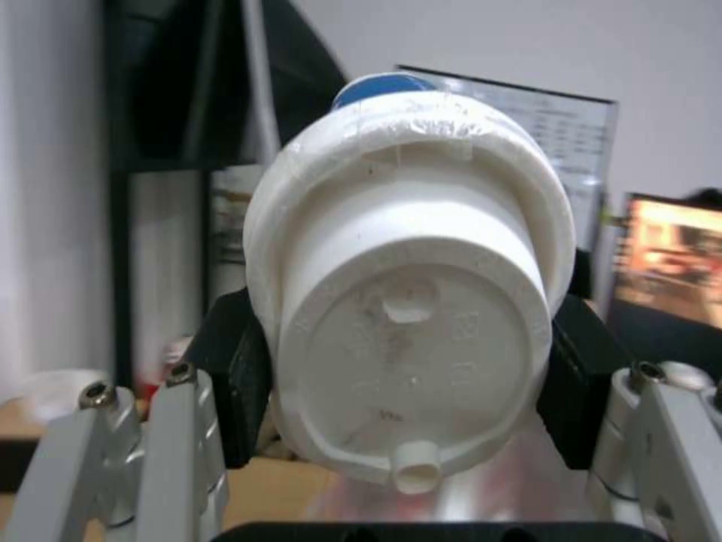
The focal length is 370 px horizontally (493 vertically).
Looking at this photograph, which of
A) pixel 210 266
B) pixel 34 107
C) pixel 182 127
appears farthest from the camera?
pixel 210 266

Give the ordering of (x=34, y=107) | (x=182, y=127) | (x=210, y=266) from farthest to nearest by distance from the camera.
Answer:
1. (x=210, y=266)
2. (x=182, y=127)
3. (x=34, y=107)

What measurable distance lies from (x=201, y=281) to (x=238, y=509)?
0.555 metres

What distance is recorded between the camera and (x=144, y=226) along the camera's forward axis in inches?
32.23

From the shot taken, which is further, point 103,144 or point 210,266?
point 210,266

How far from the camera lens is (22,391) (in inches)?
27.08

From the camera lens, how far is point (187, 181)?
92.3cm

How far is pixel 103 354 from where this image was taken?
74.1 cm

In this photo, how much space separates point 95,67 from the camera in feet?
2.128

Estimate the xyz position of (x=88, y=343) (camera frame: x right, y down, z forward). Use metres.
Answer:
(-0.534, 0.101, 0.706)

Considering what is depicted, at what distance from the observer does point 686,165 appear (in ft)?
7.902

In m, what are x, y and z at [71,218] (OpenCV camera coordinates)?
(-0.517, -0.074, 0.641)

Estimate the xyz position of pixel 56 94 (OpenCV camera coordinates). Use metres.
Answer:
(-0.511, -0.226, 0.605)

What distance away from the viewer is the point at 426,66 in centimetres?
227.2

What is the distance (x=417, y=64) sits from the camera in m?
2.270

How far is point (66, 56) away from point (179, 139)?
20.2 centimetres

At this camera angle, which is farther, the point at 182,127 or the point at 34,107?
the point at 182,127

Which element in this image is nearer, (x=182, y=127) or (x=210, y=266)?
(x=182, y=127)

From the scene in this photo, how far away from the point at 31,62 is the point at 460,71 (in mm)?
2157

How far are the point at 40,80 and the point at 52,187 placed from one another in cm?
13.1

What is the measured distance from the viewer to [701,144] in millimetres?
2401

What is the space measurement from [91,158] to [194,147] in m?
0.193

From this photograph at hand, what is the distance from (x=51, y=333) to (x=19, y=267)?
0.104 metres
